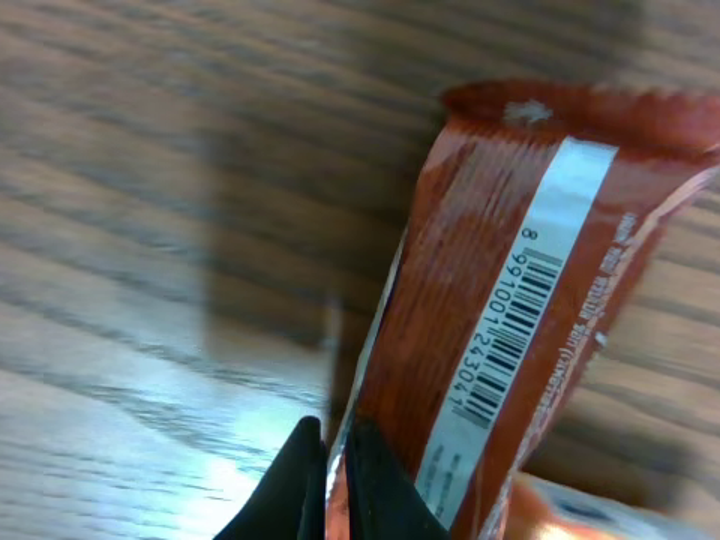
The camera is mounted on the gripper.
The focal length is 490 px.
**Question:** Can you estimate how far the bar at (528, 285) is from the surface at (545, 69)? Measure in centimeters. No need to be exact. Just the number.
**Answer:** 6

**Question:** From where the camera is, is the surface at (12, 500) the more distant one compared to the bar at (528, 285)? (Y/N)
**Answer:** Y

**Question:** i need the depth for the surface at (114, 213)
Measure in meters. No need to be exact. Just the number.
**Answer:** 0.10

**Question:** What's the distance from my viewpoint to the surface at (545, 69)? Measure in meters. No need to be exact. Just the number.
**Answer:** 0.11

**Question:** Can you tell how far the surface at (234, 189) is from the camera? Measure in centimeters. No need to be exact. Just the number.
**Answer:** 10

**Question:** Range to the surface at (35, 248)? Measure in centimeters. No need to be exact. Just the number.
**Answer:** 10

